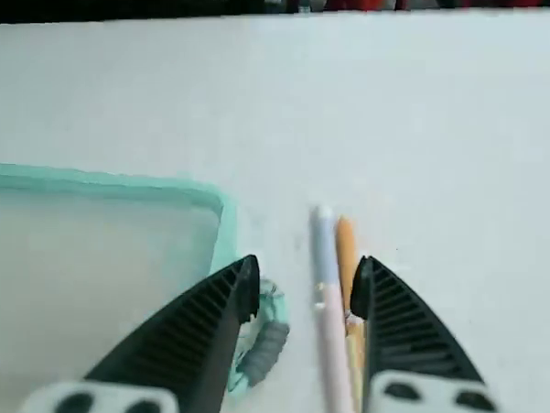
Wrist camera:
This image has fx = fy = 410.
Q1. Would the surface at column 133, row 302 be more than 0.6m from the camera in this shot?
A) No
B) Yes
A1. A

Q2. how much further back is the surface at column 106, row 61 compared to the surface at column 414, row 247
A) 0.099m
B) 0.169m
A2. A

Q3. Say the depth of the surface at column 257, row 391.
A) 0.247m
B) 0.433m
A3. A

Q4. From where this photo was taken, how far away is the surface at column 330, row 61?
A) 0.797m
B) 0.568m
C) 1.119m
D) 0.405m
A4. D

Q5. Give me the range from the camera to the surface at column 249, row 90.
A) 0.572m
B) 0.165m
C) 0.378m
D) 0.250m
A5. C

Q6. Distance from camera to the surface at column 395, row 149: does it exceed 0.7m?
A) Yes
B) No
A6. B

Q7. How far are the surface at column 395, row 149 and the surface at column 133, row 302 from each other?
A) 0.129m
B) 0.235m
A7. B

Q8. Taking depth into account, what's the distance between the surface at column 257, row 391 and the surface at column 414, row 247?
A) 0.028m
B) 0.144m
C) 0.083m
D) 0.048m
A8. B

